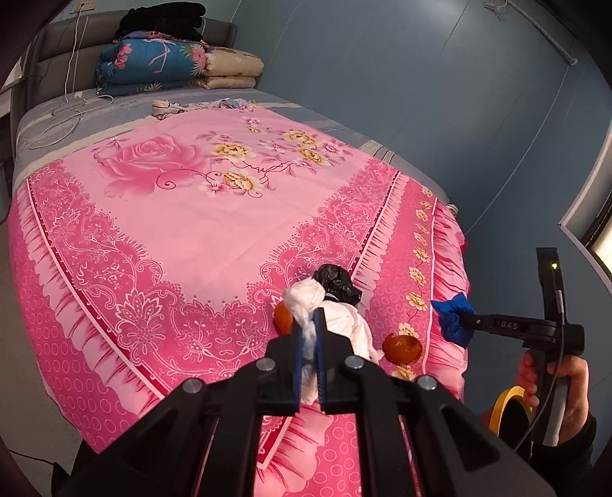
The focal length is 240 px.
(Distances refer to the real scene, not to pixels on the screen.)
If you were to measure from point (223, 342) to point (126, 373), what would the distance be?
123 millimetres

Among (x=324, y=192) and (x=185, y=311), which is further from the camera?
(x=324, y=192)

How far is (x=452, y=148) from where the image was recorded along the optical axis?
4.097 ft

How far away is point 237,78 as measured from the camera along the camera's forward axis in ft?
4.303

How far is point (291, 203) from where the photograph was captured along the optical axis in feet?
1.654

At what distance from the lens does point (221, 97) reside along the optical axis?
3.481ft

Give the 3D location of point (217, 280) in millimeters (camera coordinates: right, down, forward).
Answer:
(-122, 27, 307)

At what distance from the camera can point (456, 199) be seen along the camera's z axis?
141.2 centimetres

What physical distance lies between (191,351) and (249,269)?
0.151m

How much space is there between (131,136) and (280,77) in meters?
1.556

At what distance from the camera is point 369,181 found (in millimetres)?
746

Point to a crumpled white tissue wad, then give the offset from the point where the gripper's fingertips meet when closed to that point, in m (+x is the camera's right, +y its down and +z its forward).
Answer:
(306, 302), offset (0.000, -0.014, -0.014)

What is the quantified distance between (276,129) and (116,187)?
65.7 centimetres

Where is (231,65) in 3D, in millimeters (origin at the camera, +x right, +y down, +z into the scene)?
(-517, -1348, 1156)

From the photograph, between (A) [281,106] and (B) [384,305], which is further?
(A) [281,106]

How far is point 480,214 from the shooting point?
136.6 centimetres

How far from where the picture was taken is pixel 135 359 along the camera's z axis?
0.185m
